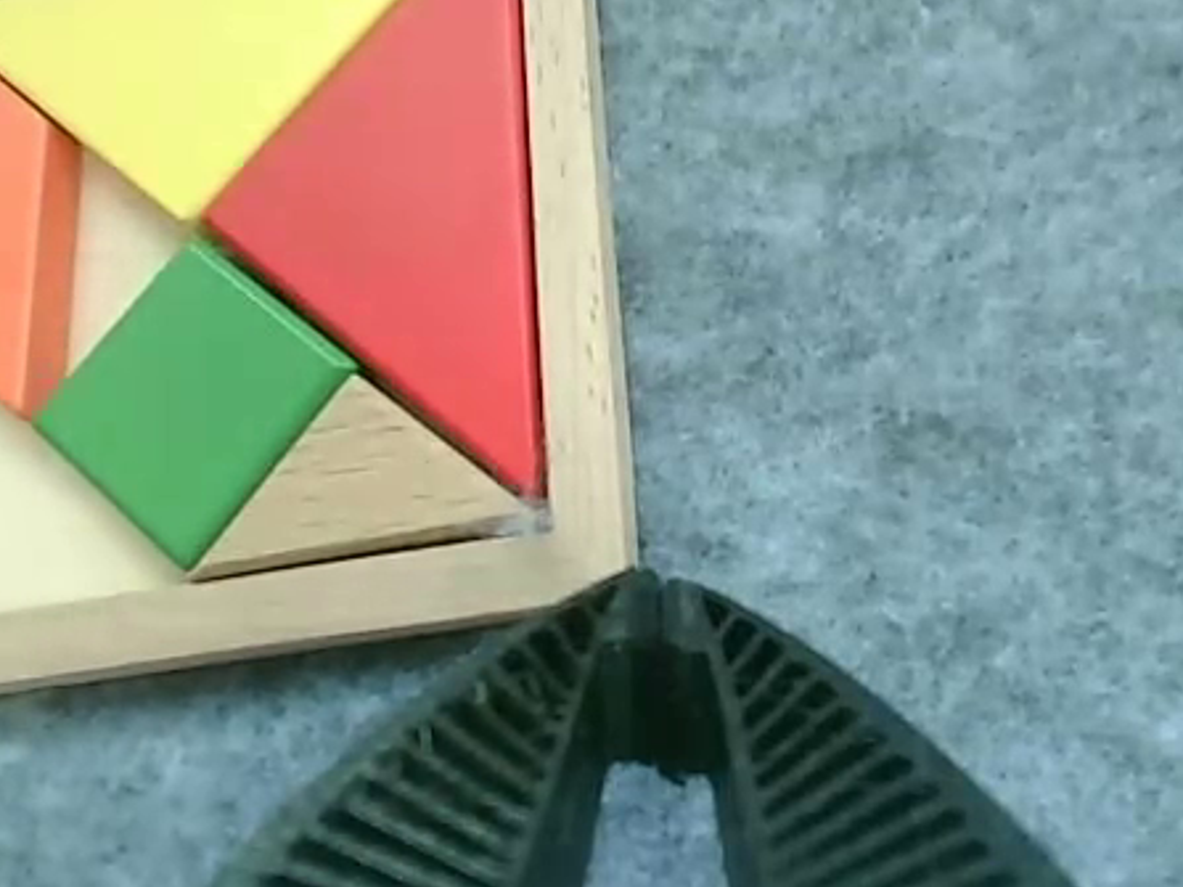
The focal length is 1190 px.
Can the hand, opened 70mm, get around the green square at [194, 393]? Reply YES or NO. YES
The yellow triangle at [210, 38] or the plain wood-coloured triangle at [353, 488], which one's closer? plain wood-coloured triangle
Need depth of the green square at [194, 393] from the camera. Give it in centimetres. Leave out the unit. 16.0
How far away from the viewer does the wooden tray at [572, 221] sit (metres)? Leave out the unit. 0.159
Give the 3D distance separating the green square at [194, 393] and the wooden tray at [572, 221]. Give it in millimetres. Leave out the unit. 56
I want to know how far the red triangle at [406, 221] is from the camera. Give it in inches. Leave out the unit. 6.4
